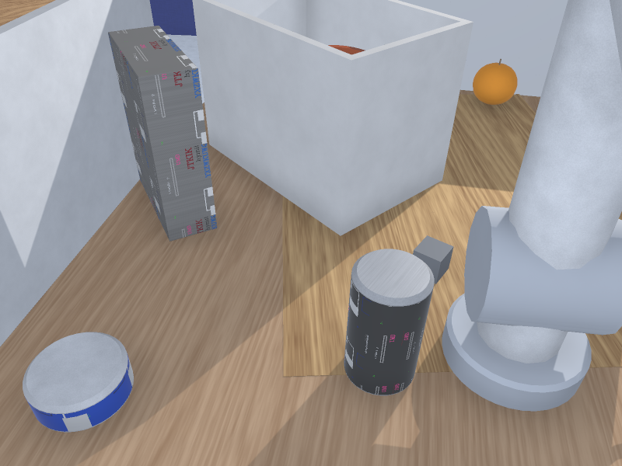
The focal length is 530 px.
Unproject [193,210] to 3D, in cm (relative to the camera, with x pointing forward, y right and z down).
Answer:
(63.1, -14.0, -2.7)

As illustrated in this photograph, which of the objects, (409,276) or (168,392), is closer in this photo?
(409,276)

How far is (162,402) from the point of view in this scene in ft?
1.527

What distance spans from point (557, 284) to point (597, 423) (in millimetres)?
152

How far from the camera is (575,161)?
1.145ft

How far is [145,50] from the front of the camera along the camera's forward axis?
22.59 inches

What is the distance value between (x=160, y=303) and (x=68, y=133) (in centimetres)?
42.3

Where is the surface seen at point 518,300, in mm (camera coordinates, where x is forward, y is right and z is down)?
(404, 158, 51)

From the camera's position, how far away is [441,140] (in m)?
0.704

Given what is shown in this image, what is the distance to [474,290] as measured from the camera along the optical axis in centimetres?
44.7

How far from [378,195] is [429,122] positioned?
112 mm

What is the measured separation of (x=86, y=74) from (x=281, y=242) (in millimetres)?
479

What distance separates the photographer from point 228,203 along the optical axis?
70.7 centimetres

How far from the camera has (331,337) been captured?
526 millimetres

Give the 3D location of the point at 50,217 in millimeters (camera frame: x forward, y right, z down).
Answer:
(818, -402, -23)

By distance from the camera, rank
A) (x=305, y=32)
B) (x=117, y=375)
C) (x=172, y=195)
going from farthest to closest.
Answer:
(x=305, y=32) > (x=172, y=195) > (x=117, y=375)

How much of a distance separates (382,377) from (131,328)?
25.6cm

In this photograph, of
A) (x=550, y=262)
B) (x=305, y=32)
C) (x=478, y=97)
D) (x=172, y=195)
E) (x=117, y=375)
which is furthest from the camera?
(x=478, y=97)

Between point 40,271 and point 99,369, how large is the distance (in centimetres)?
43.2

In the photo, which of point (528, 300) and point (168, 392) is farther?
point (168, 392)

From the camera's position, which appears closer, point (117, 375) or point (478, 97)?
point (117, 375)

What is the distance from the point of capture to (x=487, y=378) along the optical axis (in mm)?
453

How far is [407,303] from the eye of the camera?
1.310 ft
